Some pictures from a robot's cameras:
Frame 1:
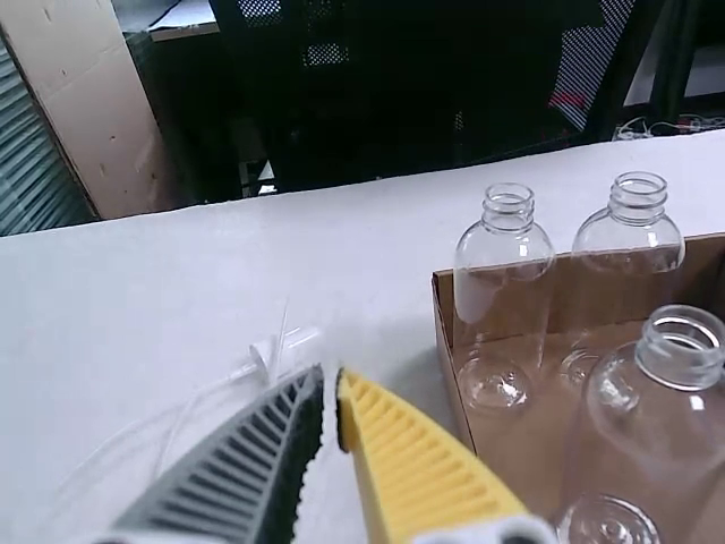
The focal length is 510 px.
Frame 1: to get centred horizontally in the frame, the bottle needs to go left.
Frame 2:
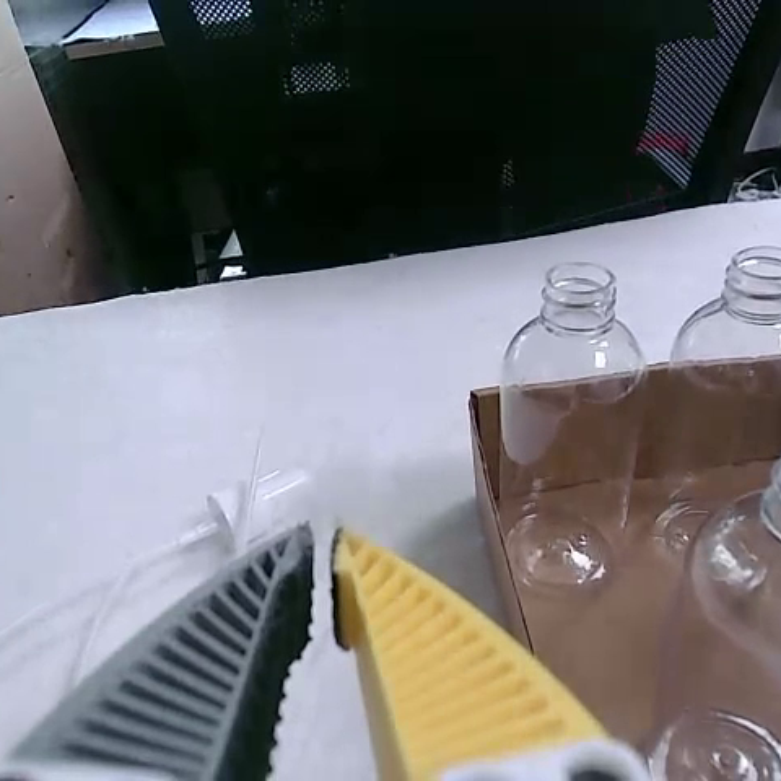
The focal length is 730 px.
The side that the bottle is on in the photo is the right.
